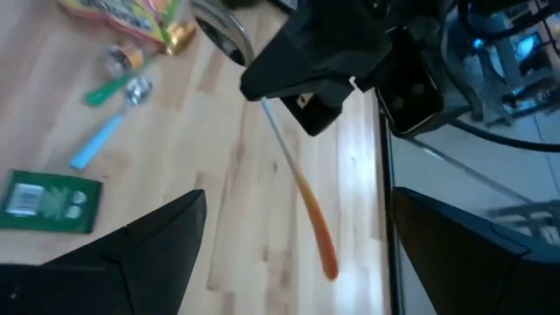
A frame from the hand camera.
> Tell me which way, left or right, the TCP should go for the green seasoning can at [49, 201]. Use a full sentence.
To bring the tool in line with the green seasoning can at [49, 201], nudge it left.
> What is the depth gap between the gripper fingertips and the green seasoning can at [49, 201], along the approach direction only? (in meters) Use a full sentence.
The fingertips would draw level with the green seasoning can at [49, 201] after a forward move of 0.154m.
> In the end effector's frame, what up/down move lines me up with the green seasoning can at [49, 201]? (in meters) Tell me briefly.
Move the gripper 0.088m down.
